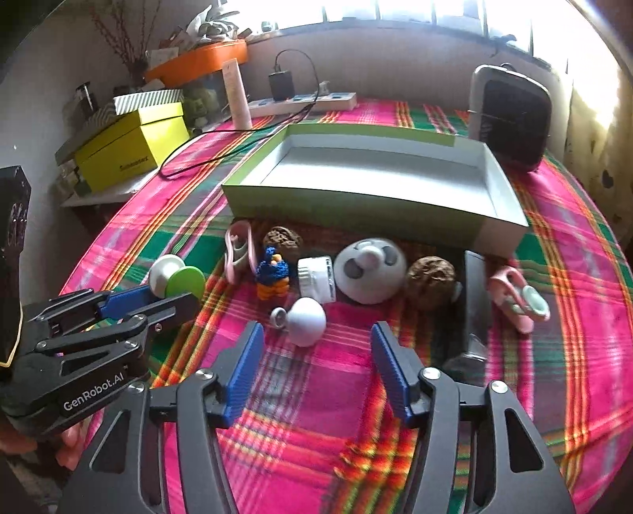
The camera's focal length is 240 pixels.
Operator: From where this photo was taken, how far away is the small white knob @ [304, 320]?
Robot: 118 mm.
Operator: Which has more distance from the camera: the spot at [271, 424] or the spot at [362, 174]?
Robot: The spot at [362, 174].
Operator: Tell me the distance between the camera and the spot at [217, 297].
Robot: 160 mm.
